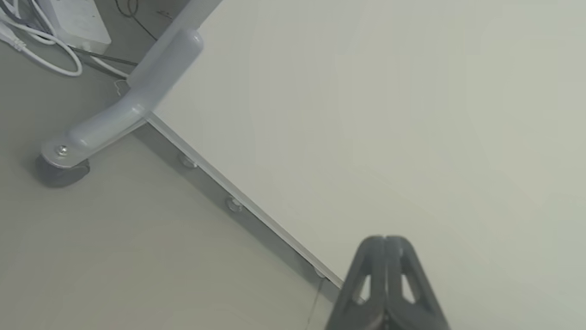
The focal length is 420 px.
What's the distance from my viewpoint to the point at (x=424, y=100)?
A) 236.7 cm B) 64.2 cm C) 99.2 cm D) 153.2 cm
B)
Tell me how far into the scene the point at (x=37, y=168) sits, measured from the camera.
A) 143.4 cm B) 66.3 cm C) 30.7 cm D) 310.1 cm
B)
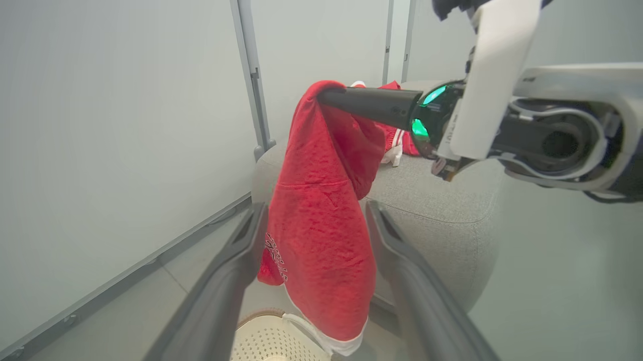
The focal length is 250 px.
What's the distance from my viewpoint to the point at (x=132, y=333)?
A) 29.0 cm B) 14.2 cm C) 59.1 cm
C)
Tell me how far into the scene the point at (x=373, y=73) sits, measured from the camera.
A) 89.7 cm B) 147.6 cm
B)
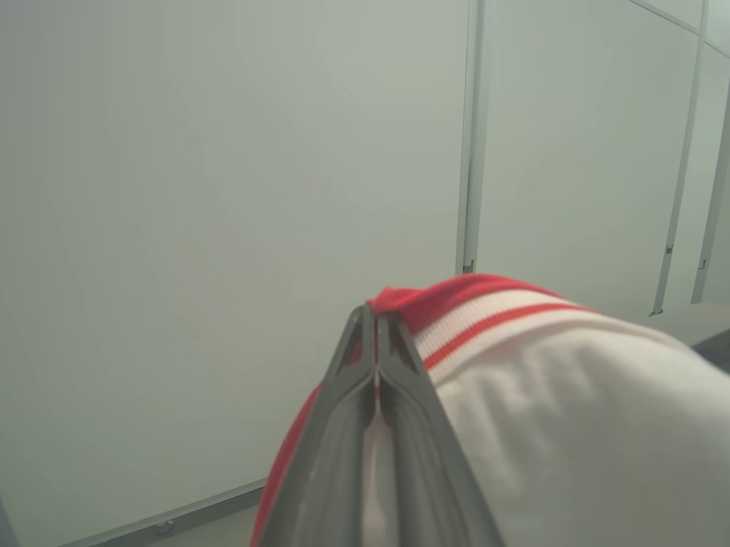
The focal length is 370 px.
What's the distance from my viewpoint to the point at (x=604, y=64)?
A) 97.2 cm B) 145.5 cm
A)
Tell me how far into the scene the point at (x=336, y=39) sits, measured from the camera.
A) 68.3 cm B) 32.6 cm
A)
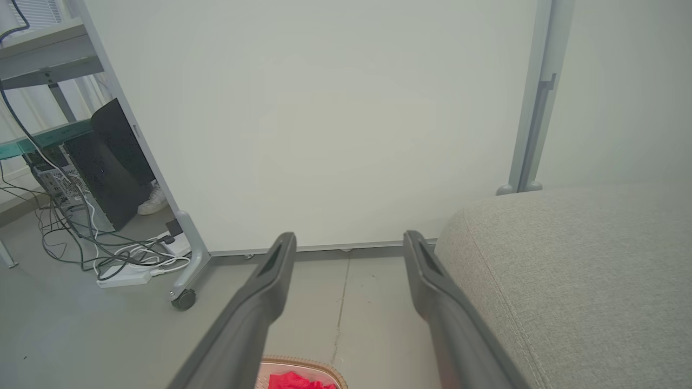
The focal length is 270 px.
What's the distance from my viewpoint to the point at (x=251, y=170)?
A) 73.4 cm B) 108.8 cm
A)
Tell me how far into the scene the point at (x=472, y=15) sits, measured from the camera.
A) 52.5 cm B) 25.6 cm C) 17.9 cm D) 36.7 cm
A)
